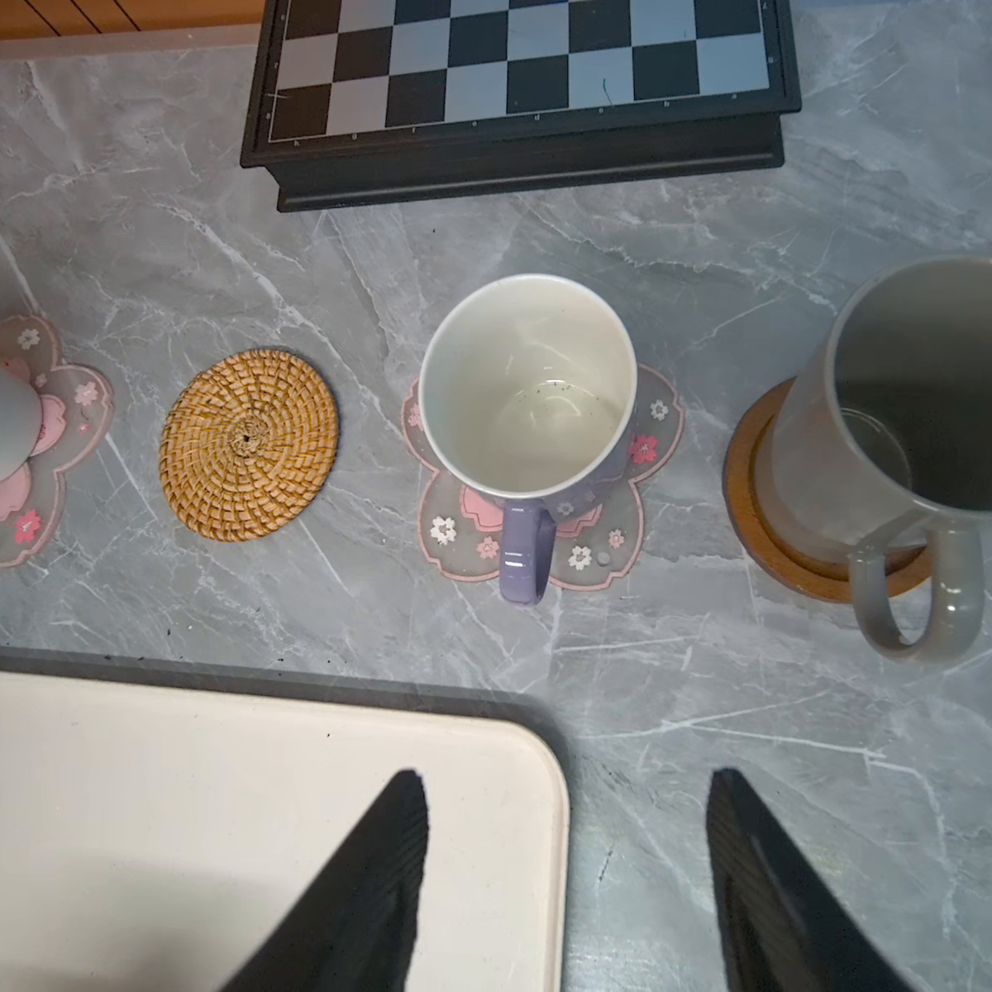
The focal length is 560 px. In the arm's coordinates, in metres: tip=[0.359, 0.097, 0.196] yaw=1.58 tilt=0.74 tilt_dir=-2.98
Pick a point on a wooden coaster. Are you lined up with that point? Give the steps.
Wooden coaster: at (751, 506)
Going straight down, the gripper lands at: (610, 695)
Error right in the image ≈ 0.072 m
Error up in the image ≈ 0.082 m
Image right, in the arm's axes = (cos(yaw), sin(yaw)) = (cos(1.58), sin(1.58)) = (-0.009, 1.000)
Image up, in the arm's axes = (-sin(yaw), cos(yaw)) = (-1.000, -0.009)
Move = error right × image right + error up × image up = 0.072 × (-0.009, 1.000) + 0.082 × (-1.000, -0.009) = (-0.083, 0.071) m
New position = tip + move = (0.359, 0.097) + (-0.083, 0.071) = (0.276, 0.168) m
Distance to move = √((-0.083)² + 0.071²) = 0.109 m
Lined up (within 0.02 m)? 0.109 ≥ 0.02, so no
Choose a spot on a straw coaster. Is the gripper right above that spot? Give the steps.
Straw coaster: at (247, 444)
Going straight down, the gripper lands at: (610, 695)
Error right in the image ≈ -0.203 m
Error up in the image ≈ 0.126 m
Image right, in the arm's axes = (cos(yaw), sin(yaw)) = (cos(1.58), sin(1.58)) = (-0.009, 1.000)
Image up, in the arm's axes = (-sin(yaw), cos(yaw)) = (-1.000, -0.009)
Move = error right × image right + error up × image up = -0.203 × (-0.009, 1.000) + 0.126 × (-1.000, -0.009) = (-0.124, -0.204) m
New position = tip + move = (0.359, 0.097) + (-0.124, -0.204) = (0.235, -0.107) m
Distance to move = √((-0.124)² + (-0.204)²) = 0.239 m
Lined up (within 0.02 m)? 0.239 ≥ 0.02, so no
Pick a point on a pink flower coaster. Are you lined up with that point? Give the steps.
Pink flower coaster: at (454, 514)
Going straight down, the gripper lands at: (610, 695)
Error right in the image ≈ -0.080 m
Error up in the image ≈ 0.085 m
Image right, in the arm's axes = (cos(yaw), sin(yaw)) = (cos(1.58), sin(1.58)) = (-0.009, 1.000)
Image up, in the arm's axes = (-sin(yaw), cos(yaw)) = (-1.000, -0.009)
Move = error right × image right + error up × image up = -0.080 × (-0.009, 1.000) + 0.085 × (-1.000, -0.009) = (-0.084, -0.081) m
New position = tip + move = (0.359, 0.097) + (-0.084, -0.081) = (0.275, 0.016) m
Distance to move = √((-0.084)² + (-0.081)²) = 0.117 m
Lined up (within 0.02 m)? 0.117 ≥ 0.02, so no
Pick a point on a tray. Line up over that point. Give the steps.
Tray: at (49, 775)
Going straight down, the gripper lands at: (610, 695)
Error right in the image ≈ -0.292 m
Error up in the image ≈ -0.039 m
Image right, in the arm's axes = (cos(yaw), sin(yaw)) = (cos(1.58), sin(1.58)) = (-0.009, 1.000)
Image up, in the arm's axes = (-sin(yaw), cos(yaw)) = (-1.000, -0.009)
Move = error right × image right + error up × image up = -0.292 × (-0.009, 1.000) + (-0.039) × (-1.000, -0.009) = (0.042, -0.292) m
New position = tip + move = (0.359, 0.097) + (0.042, -0.292) = (0.401, -0.195) m
Distance to move = √(0.042² + (-0.292)²) = 0.295 m
Lined up before the move (within 0.02 m)? 0.295 ≥ 0.02, so no
